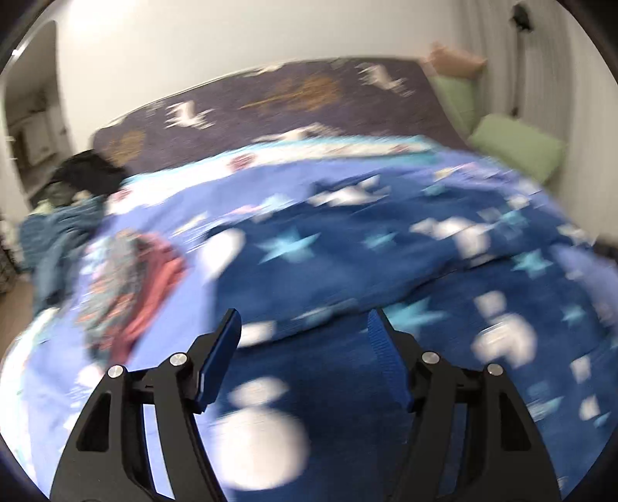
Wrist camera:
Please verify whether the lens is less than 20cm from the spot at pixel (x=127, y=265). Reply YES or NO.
NO

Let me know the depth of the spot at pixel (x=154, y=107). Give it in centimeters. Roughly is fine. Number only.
88

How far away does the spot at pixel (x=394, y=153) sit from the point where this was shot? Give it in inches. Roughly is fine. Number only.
30

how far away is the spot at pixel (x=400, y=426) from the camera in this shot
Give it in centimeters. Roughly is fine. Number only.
11

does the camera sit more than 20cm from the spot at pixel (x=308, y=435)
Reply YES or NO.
NO

